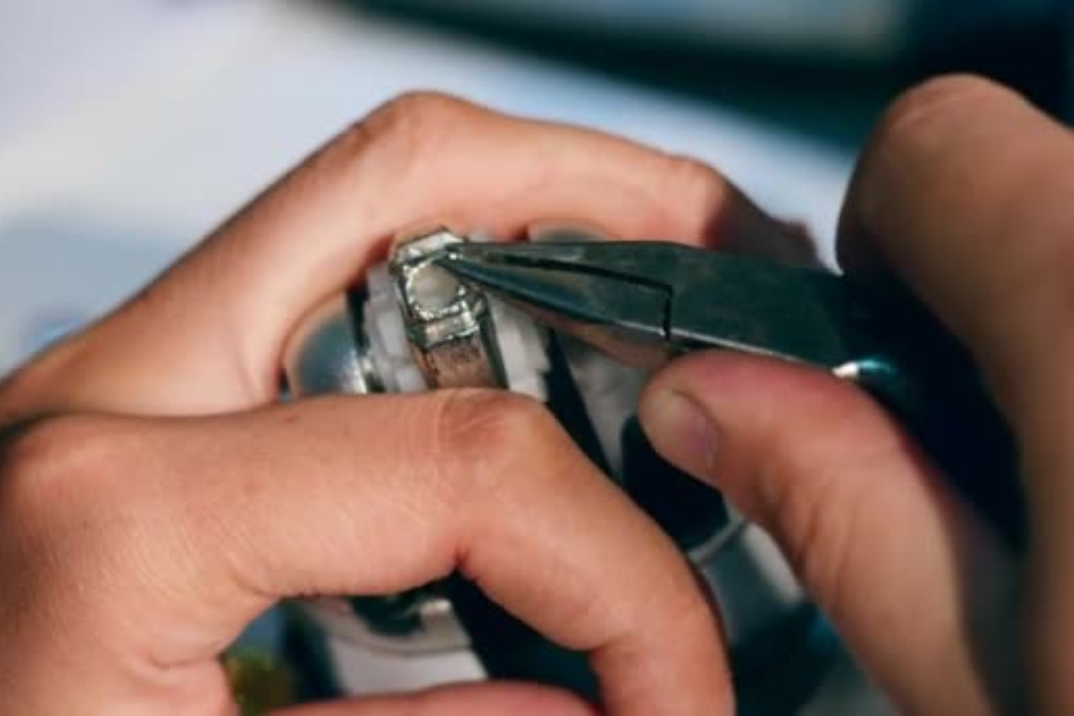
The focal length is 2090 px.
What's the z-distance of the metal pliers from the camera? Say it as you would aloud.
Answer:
twenty-two centimetres
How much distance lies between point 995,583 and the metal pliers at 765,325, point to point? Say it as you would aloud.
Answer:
four centimetres
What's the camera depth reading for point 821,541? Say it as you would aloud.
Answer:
twenty-one centimetres
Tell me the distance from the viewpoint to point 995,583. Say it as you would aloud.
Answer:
twenty centimetres
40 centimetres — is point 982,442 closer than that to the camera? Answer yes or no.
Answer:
yes
